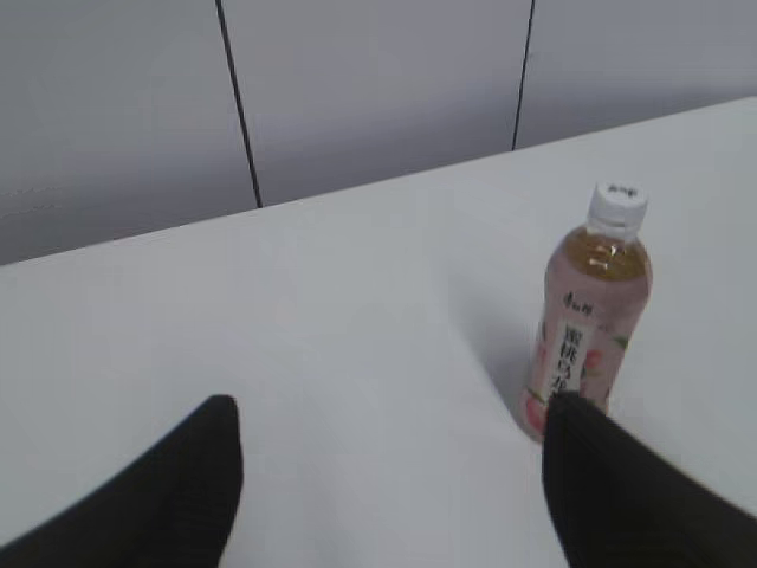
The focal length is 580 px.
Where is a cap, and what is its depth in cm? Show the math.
Location: (619, 204)
Edge pixels: (608, 235), (625, 184)
Apparent span = sqrt((625 - 608)^2 + (235 - 184)^2) = 54 px
Physical span ≈ 3.0 cm
Distance = focal length * physical span / apparent span = 580 * 3.0 / 54 = 32.2 cm
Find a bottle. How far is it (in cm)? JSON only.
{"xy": [597, 281], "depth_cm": 34.7}
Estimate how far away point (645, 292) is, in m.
0.351
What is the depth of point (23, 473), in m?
0.454
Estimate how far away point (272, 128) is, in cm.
75.0
